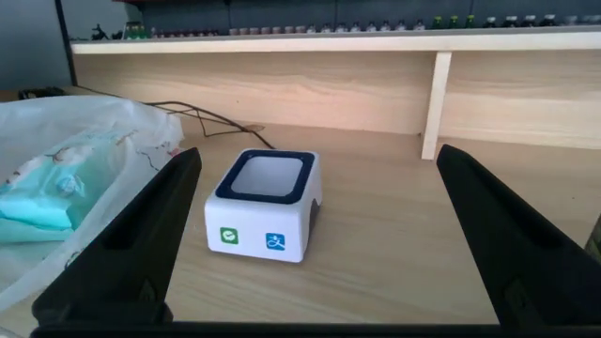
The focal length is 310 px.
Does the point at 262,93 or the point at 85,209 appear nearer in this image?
the point at 85,209

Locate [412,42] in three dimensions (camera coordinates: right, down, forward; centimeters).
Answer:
(14.6, -16.1, 39.3)

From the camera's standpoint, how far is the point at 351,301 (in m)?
0.26

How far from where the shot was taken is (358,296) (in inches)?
10.48

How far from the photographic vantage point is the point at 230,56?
61.7cm

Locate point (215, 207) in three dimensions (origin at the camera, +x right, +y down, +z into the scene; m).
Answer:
(-0.076, 0.036, 0.282)

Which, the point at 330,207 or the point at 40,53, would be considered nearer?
the point at 330,207

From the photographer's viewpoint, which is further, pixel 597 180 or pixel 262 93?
pixel 262 93

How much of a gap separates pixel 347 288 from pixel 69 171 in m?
0.32

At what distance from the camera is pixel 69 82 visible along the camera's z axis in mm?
639

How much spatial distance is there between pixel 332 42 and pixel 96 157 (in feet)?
1.11

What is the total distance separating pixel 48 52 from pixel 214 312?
0.68 meters

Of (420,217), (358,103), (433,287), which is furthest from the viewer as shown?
(358,103)

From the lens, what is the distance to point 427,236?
13.08 inches

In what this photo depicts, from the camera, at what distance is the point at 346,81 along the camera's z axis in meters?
0.56

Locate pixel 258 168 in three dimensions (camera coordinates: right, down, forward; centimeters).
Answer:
(-4.3, 0.0, 33.3)

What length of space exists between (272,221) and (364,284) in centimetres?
10.2

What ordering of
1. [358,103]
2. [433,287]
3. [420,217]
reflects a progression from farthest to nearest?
[358,103] > [420,217] > [433,287]

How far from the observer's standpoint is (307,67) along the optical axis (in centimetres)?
57.3

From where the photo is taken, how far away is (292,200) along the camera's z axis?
0.28 meters

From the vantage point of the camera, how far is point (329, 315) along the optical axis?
0.25m

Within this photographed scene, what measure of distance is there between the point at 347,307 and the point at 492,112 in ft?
1.32
